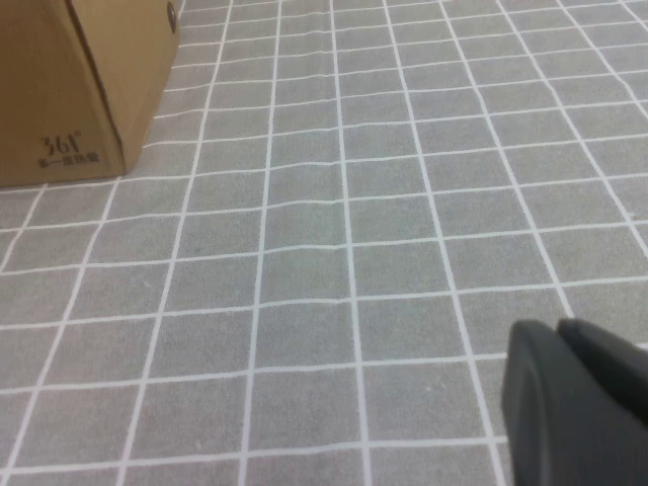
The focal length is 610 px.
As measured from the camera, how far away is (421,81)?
0.444 meters

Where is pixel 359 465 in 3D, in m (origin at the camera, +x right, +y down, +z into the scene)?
(0.017, 0.081, 0.231)

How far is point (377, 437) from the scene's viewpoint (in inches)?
9.41

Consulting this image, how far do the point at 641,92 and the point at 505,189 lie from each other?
0.144 metres

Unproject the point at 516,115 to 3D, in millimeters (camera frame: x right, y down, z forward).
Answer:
(132, -88, 400)

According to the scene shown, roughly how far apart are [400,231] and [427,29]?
0.829ft

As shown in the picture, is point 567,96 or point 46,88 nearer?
point 46,88

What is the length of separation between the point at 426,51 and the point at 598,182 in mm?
193

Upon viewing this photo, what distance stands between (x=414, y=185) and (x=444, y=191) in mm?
18

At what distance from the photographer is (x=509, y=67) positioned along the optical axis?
0.448 meters

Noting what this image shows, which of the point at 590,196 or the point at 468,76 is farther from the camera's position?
the point at 468,76

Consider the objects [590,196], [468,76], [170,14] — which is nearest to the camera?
[590,196]

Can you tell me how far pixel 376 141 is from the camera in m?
0.393

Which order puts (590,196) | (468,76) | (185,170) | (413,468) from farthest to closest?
(468,76)
(185,170)
(590,196)
(413,468)

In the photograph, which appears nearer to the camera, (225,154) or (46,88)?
(46,88)

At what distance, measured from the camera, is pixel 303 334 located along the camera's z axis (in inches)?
11.04

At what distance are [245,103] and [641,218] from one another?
26.9cm

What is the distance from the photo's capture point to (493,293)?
0.949ft

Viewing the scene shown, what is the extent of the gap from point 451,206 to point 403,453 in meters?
0.153

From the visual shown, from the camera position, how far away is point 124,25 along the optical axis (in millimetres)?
388

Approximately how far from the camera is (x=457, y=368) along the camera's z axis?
0.852 feet

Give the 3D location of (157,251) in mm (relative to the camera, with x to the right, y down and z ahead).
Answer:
(-86, 1, 333)

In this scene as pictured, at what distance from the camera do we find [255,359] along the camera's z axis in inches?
10.73
